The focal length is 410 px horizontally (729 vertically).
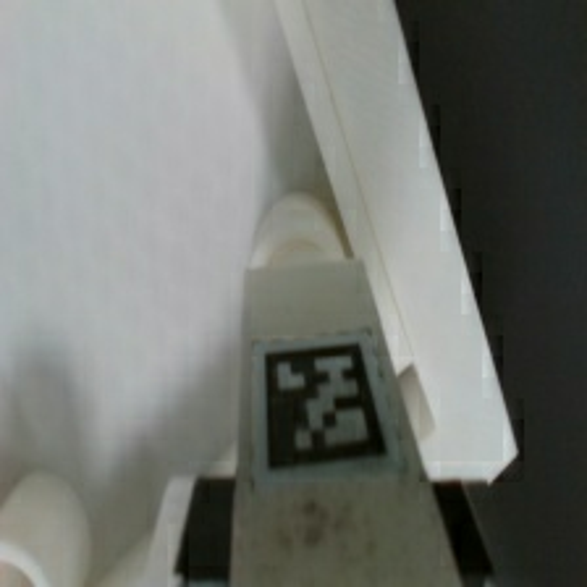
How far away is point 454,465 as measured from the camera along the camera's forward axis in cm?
13.1

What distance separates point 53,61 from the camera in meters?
0.134

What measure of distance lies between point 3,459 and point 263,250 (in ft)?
0.363

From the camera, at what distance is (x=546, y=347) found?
154 millimetres

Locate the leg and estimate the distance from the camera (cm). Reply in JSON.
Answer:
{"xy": [294, 229], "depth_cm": 13.3}

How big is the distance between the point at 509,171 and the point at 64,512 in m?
0.176

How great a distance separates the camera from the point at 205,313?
0.148m

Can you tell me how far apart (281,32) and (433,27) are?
0.163ft

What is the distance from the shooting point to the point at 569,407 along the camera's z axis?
158 millimetres

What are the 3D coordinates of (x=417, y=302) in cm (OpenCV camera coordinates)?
(3.5, 0.2, 12.2)

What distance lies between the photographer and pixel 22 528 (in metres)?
0.148

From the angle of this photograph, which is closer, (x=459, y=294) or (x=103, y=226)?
(x=459, y=294)

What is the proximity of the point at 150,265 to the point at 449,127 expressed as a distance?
10.7 centimetres

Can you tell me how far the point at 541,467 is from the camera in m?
0.162

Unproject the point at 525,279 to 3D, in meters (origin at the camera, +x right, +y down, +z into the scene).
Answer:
(0.082, -0.002, 0.149)

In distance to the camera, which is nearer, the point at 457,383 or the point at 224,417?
the point at 457,383

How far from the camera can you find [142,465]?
15.7cm
